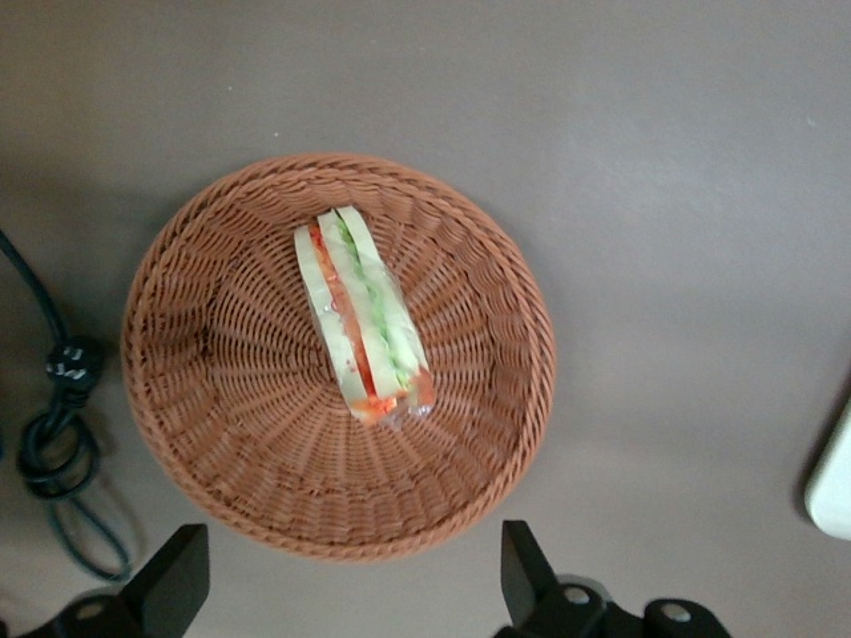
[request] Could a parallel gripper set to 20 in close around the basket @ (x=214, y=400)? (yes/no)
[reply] Yes
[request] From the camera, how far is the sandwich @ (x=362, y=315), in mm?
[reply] 299 mm, roughly.
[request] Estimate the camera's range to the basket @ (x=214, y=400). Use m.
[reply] I'd estimate 0.391 m.
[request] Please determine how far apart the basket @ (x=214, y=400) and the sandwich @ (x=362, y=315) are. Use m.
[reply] Roughly 0.167 m in a straight line.
